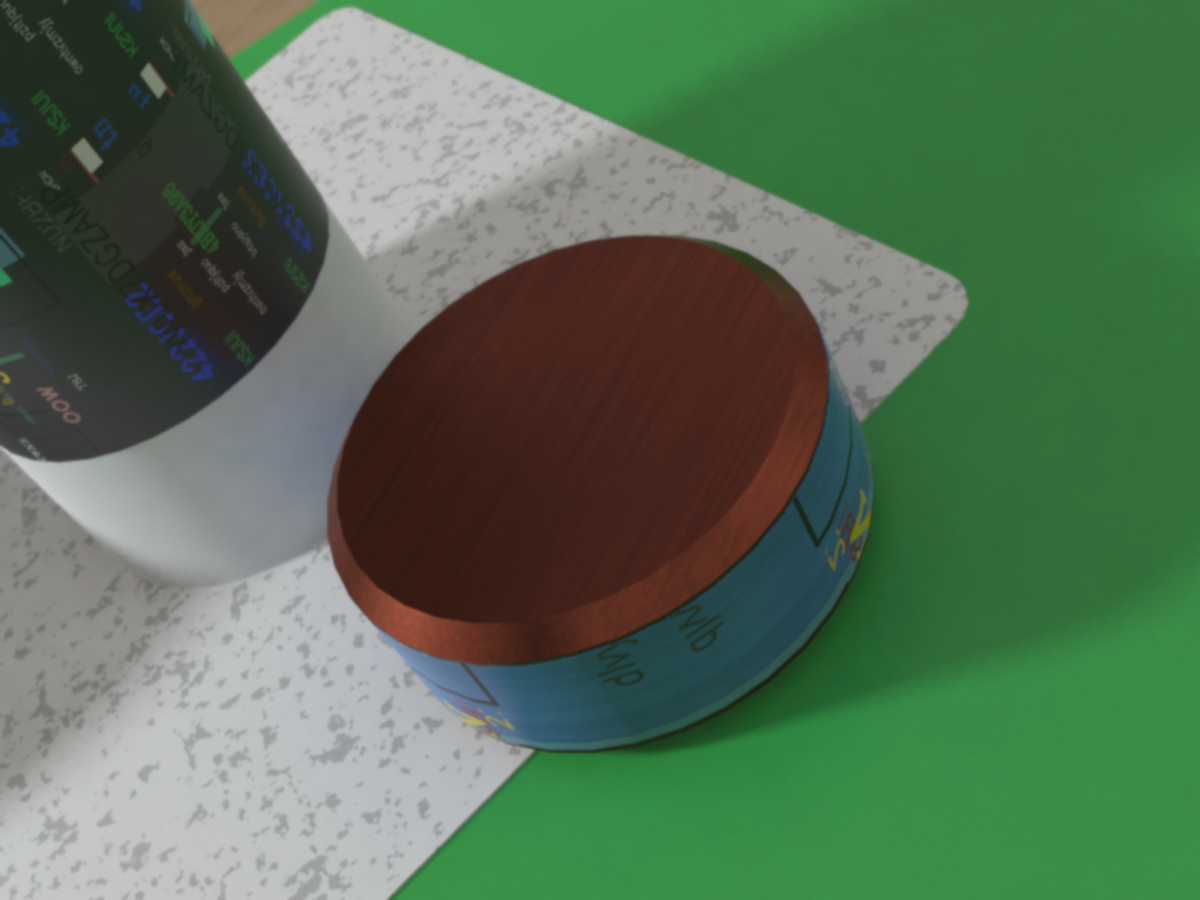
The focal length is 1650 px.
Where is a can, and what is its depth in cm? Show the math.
Position in the image: (605, 493)
Opposite edges: (366, 615), (841, 378)
Apparent size = √((841 - 366)² + (615 - 378)²) = 531 px
Real size ≈ 8.0 cm
Depth = focal length · real size / apparent size = 1650 · 8.0 / 531 = 24.9 cm
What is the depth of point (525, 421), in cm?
25.9
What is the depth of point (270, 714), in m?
0.289
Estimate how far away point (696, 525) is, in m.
0.233
